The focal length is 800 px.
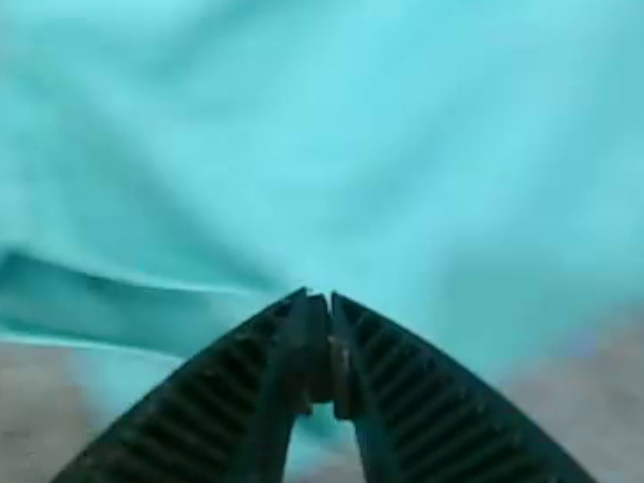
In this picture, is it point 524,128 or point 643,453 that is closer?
point 524,128

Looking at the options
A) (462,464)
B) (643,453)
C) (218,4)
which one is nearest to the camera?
(462,464)

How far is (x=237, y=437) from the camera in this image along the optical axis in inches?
3.92

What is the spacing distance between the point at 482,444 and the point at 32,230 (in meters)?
0.133

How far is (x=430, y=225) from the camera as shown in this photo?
0.649ft

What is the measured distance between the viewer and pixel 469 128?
18.7cm

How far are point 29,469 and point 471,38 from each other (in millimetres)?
160

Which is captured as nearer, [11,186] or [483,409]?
[483,409]

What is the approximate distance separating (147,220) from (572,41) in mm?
107

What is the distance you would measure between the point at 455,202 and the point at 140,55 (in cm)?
8.0

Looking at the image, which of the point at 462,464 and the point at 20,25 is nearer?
the point at 462,464

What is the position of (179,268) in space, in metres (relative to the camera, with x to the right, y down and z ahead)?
(-0.034, 0.006, 0.200)

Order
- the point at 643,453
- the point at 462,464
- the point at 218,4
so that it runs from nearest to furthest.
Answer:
the point at 462,464 → the point at 218,4 → the point at 643,453

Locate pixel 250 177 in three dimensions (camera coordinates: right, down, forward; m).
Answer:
(-0.017, -0.015, 0.190)

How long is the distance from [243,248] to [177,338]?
0.030 meters

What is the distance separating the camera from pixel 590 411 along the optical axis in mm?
227

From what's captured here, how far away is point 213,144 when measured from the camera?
0.186 m

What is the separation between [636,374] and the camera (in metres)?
0.222

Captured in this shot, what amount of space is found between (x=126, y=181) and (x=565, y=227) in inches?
4.23

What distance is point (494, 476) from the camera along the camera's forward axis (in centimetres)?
9.1

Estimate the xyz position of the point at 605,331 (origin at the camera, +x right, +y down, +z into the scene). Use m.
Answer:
(0.077, 0.025, 0.215)

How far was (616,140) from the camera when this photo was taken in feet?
0.624

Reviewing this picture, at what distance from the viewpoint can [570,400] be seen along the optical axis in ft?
0.737
